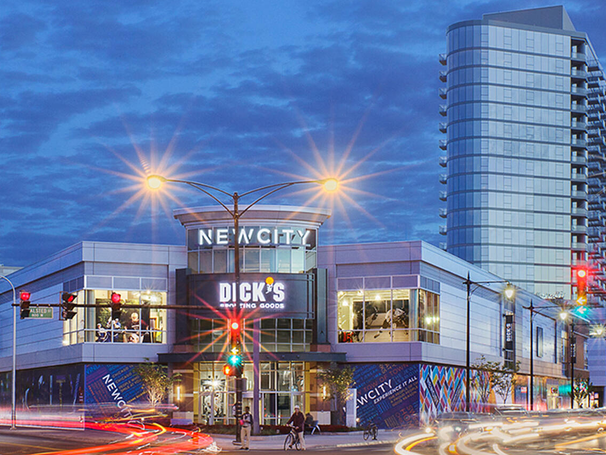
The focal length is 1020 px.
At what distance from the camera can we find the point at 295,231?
222 feet

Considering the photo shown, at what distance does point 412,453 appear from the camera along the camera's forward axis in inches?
1530

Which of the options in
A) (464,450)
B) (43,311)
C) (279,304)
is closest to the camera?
(464,450)

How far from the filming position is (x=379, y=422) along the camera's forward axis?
217 ft

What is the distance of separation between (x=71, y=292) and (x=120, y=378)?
7.92 meters

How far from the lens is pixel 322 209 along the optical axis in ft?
224

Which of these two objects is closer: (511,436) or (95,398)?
(511,436)

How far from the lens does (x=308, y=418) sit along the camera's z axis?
52297mm

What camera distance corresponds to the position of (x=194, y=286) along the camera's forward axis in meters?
66.8

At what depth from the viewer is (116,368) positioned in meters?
67.2

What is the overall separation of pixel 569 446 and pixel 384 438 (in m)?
9.63

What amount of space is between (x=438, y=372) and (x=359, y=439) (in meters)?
21.6

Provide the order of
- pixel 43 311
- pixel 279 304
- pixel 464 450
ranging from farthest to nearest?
pixel 279 304
pixel 43 311
pixel 464 450

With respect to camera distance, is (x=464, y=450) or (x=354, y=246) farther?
(x=354, y=246)

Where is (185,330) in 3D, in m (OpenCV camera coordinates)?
(-7.79, 6.80, 67.43)

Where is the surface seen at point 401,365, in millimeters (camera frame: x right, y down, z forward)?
(6476, 9047, 67317)

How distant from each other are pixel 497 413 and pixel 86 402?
94.6 feet

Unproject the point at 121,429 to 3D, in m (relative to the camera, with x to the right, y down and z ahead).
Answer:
(-11.02, 12.27, 61.99)

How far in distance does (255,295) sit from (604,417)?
24.3 m

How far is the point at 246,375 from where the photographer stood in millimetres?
66413

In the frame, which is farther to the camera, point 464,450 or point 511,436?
point 511,436

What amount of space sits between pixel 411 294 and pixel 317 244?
23.5 ft

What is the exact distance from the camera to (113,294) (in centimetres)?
3993
